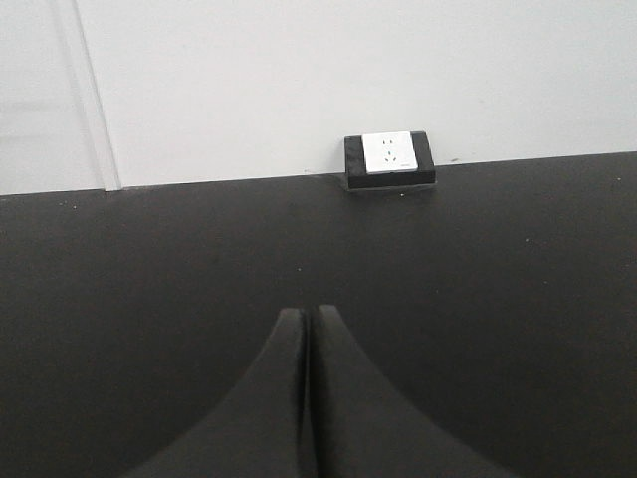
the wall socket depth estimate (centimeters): 84
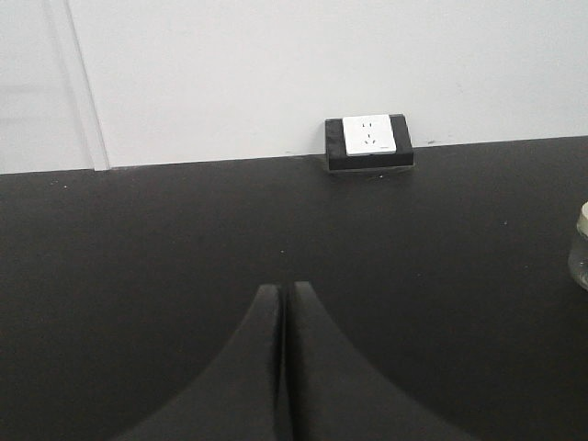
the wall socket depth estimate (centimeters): 80
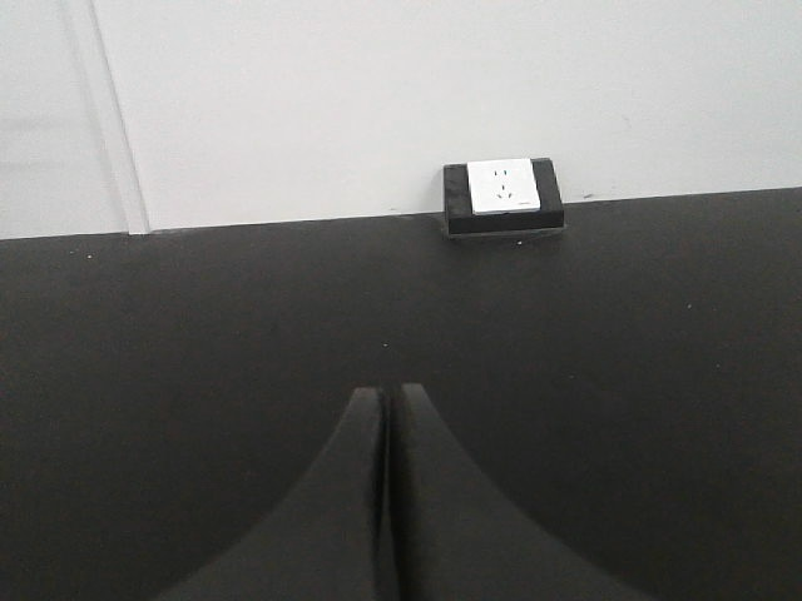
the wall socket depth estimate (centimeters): 80
